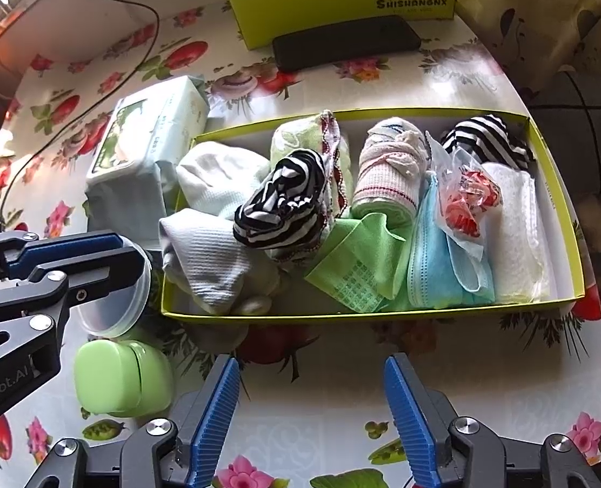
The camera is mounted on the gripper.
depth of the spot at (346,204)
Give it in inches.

8.0 inches

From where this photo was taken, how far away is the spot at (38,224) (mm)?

333 millimetres

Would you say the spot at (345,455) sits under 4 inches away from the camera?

nope

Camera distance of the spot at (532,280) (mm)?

174 millimetres

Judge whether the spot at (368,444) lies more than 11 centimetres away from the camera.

yep

